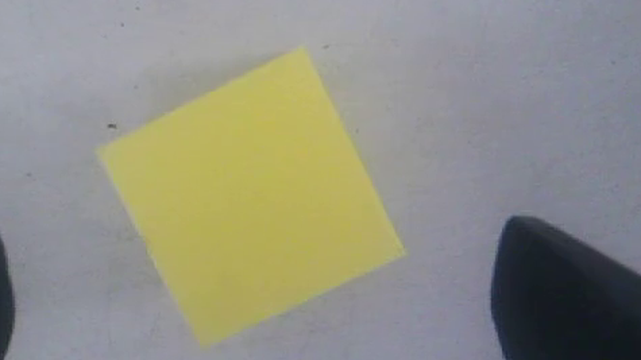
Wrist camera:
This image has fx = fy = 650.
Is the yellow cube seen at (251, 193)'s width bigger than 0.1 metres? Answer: No.
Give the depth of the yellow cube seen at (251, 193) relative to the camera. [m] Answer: Roughly 0.167 metres.
